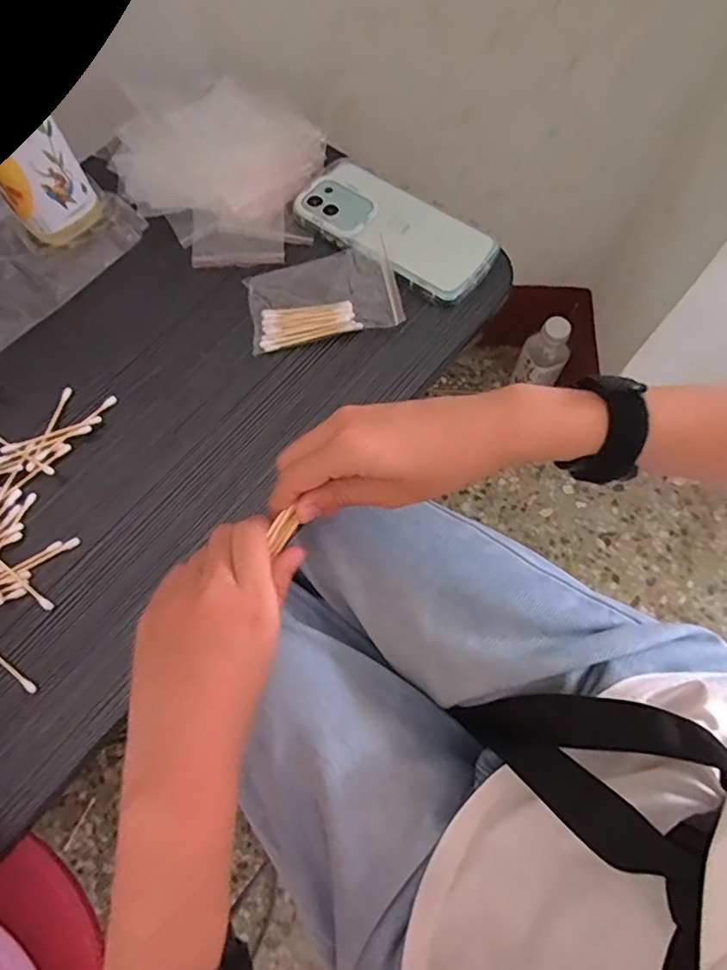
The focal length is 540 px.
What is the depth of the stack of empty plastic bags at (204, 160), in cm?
46.1
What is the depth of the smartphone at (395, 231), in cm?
45.0
